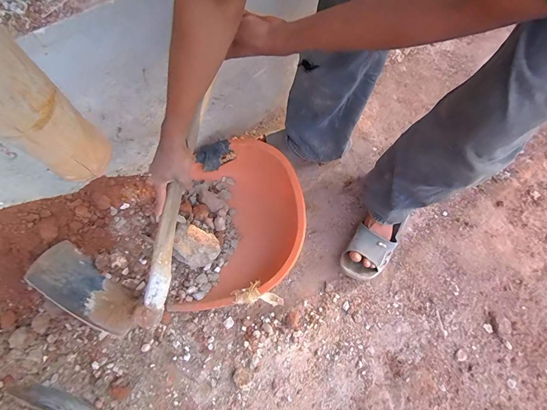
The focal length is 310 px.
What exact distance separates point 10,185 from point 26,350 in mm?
395

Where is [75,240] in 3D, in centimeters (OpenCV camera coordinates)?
(-46.6, 8.4, 73.5)

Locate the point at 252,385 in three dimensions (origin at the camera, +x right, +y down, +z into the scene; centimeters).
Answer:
(-5.0, 42.5, 73.4)

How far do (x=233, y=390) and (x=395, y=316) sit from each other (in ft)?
1.403

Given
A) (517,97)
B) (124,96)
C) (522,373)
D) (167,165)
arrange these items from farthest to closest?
(522,373) > (124,96) > (167,165) > (517,97)

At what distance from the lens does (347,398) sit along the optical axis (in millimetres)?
729

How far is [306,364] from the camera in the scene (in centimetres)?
75.1

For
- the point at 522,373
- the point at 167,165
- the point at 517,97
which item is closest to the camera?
the point at 517,97

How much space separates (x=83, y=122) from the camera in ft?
1.002

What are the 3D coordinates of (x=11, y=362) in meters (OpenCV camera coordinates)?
(-0.616, 0.371, 0.735)

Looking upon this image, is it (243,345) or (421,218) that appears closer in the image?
(243,345)

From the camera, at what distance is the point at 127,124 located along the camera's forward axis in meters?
0.703

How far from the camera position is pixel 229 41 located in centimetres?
41.4

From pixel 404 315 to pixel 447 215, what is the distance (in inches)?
12.02

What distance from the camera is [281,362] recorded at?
0.752 m

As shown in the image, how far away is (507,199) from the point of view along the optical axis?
86.9 centimetres

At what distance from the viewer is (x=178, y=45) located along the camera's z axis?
0.408m

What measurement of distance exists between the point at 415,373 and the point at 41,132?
84.1 centimetres

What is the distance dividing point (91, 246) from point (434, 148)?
2.490 feet

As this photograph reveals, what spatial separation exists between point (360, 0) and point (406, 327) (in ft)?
2.322

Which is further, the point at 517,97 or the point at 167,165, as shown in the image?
the point at 167,165

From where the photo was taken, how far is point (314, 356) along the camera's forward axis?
0.755m

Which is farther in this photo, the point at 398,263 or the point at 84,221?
the point at 398,263
